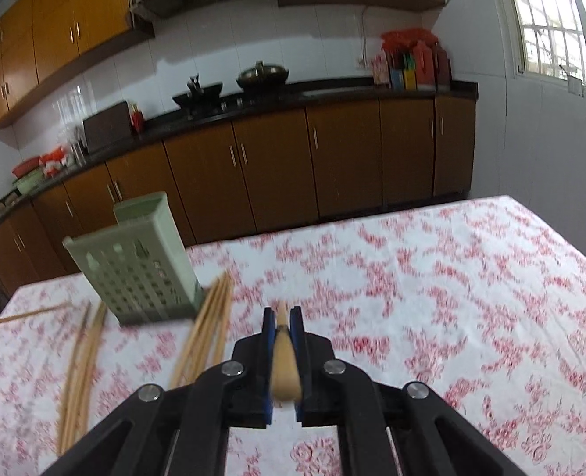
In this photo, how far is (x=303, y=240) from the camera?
416 millimetres

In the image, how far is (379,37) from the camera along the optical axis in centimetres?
151.0

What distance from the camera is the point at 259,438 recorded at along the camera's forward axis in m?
0.175

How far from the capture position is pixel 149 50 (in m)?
1.342

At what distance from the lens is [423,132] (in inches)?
54.46

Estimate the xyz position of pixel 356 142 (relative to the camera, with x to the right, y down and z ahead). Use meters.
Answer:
(0.347, -0.520, 1.382)

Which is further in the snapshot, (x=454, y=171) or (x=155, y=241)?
(x=454, y=171)

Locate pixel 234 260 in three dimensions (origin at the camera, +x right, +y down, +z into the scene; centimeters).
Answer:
(-8.8, 3.3, 39.4)

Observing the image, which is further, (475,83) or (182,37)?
(182,37)

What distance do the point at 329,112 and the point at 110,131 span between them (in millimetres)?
1529

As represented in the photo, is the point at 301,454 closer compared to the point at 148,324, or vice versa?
the point at 301,454

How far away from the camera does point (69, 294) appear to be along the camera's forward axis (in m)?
0.361

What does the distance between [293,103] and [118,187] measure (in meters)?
1.063

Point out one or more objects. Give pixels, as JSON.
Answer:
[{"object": "window", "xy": [555, 21]}]

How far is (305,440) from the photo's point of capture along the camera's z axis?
6.71 inches

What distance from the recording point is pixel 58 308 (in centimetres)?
33.3

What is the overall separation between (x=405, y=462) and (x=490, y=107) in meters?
1.876

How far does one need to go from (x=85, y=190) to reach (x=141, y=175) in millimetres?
413
